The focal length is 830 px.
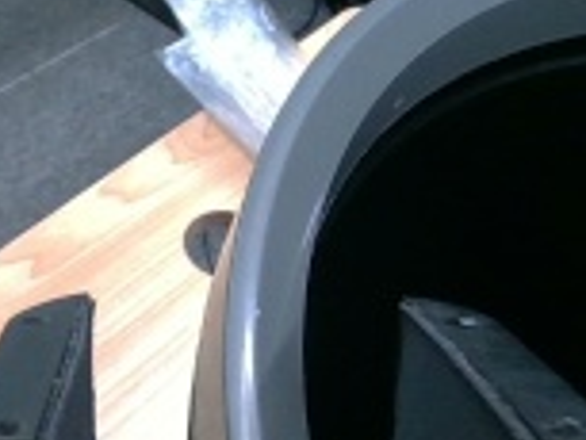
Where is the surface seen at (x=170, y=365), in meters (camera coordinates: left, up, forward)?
(0.064, -0.076, 0.425)

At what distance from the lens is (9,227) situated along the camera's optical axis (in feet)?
4.111

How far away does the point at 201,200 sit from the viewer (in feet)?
1.644

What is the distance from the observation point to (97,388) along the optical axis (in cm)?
40.8

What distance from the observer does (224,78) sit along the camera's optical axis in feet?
1.648

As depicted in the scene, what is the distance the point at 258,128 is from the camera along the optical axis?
0.502 metres

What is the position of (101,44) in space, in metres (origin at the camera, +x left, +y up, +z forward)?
(0.361, 0.328, 1.559)

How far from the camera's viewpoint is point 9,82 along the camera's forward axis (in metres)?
1.456

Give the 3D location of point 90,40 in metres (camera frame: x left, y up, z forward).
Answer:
(0.383, 0.336, 1.559)

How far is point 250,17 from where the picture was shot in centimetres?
49.9

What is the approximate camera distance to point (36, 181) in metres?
1.322

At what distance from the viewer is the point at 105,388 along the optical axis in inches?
16.09
